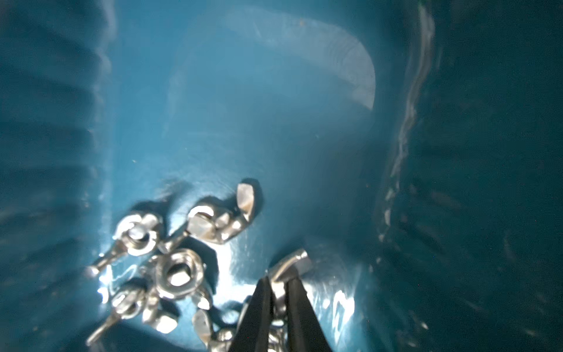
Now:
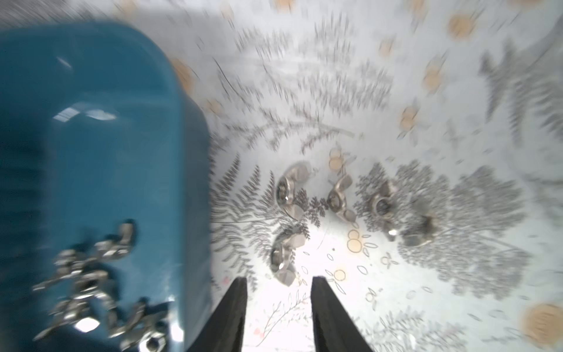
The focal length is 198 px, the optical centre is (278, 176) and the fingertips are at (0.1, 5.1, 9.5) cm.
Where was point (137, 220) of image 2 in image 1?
[266, 181]
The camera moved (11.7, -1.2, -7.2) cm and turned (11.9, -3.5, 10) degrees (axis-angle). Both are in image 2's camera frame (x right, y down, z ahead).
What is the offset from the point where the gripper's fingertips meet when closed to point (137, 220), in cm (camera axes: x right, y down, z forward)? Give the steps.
Same point in image 1: (266, 181)
Lens distortion: small
With the camera's turn undone = (266, 181) rotated by (-11.9, 3.5, -10) degrees = (283, 224)
Shift in x = 283 - 137 = 146 px
Pixels from centre = 283 - 278 = 5 px
Depth = (focal length * move right - pixels from centre * move ahead) / shift = (198 * 11.7 - 5 * (-7.2)) / 146 = (2316.6 - (-36)) / 146 = 2352.6 / 146 = 16.1 cm
Right of the camera: about -11.5 cm
Down from the camera: about 3.4 cm
Offset = (right, down, depth) - fingertips = (-11.5, 3.4, 16.1) - (0.1, 5.1, 9.5) = (-11.6, -1.7, 6.6) cm
If I closed now, would that point be between the fingertips? no
